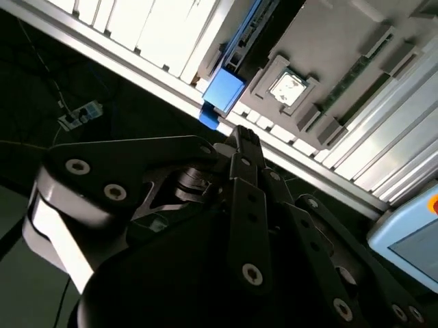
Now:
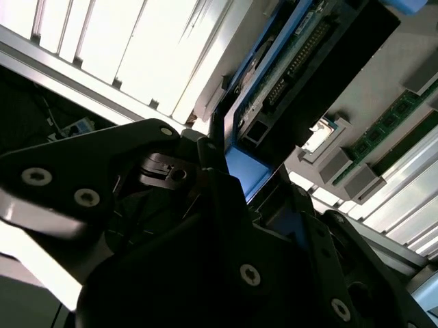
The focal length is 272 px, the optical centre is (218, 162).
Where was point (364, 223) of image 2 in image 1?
[335, 171]
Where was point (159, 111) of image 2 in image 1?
[169, 72]
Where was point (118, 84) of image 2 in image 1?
[138, 51]
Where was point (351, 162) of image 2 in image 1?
[319, 112]
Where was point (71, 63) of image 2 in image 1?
[102, 33]
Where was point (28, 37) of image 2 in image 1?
[70, 12]
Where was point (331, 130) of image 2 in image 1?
[304, 87]
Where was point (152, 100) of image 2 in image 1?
[165, 65]
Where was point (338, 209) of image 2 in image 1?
[314, 159]
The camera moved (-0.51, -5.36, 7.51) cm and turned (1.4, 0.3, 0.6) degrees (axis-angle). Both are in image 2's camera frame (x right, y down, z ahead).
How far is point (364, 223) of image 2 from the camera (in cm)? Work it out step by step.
In image 1: (335, 171)
Lens distortion: small
With the camera's turn undone = (335, 171) rotated by (-1.4, -0.3, -0.6) degrees = (334, 176)
Parallax in y = 176 - 223 = -47 px
Pixels from centre = 176 - 162 = 14 px
Depth = (focal length × move down - pixels from centre × move ahead) / parallax = (272 × (-5.36) - 14 × 7.51) / (-47) = (-1457.92 - 105.14) / (-47) = -1563.06 / (-47) = 33.3 cm
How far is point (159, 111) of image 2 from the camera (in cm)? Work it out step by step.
In image 1: (169, 72)
Lens distortion: small
With the camera's turn undone = (169, 72) rotated by (-1.4, -0.3, -0.6) degrees = (167, 80)
Parallax in y = 80 - 111 = -31 px
Pixels from centre = 80 - 162 = -82 px
Depth = (focal length × move down - pixels from centre × move ahead) / parallax = (272 × (-5.36) - (-82) × 7.51) / (-31) = (-1457.92 - (-615.82)) / (-31) = -842.1 / (-31) = 27.2 cm
